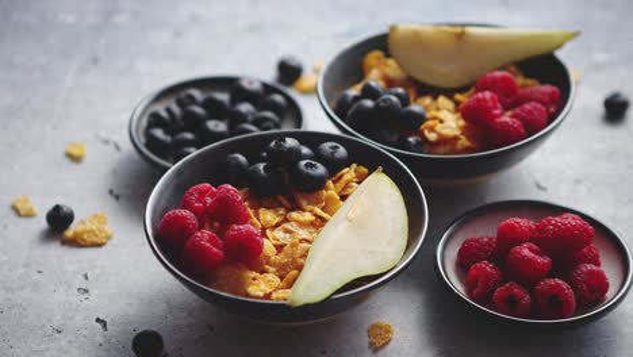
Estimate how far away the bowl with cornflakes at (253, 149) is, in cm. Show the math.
Endpoints: (144, 225), (428, 225)
Physical size ≈ 13.7 cm
Size in the image = 428 - 144 = 284 px
Focal length ≈ 1060 px
Distance = focal length · physical size / size in the image = 1060 · 13.7 / 284 = 51.1 cm
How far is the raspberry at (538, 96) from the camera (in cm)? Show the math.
Endpoints: (518, 90), (559, 104)
Physical size ≈ 2.5 cm
Size in the image = √((559 - 518)² + (104 - 90)²) = 43 px
Distance = focal length · physical size / size in the image = 1060 · 2.5 / 43 = 61.6 cm
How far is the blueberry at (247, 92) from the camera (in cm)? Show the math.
Endpoints: (229, 91), (264, 91)
Physical size ≈ 2.2 cm
Size in the image = 264 - 229 = 35 px
Distance = focal length · physical size / size in the image = 1060 · 2.2 / 35 = 66.6 cm
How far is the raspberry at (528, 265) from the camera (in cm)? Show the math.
Endpoints: (505, 263), (552, 263)
Physical size ≈ 2.2 cm
Size in the image = 552 - 505 = 47 px
Distance = focal length · physical size / size in the image = 1060 · 2.2 / 47 = 49.6 cm
